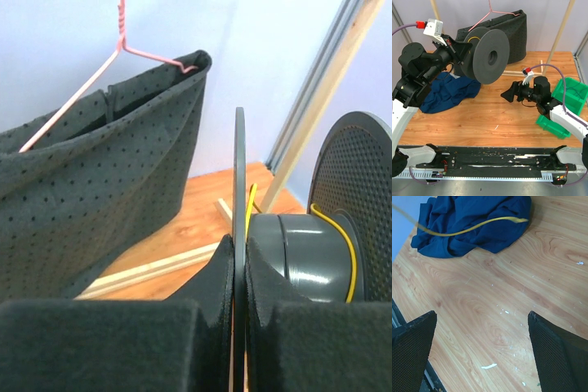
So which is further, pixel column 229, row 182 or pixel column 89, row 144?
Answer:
pixel column 229, row 182
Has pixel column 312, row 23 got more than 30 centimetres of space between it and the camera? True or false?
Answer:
True
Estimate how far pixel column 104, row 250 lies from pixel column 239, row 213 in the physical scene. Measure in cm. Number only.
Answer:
52.8
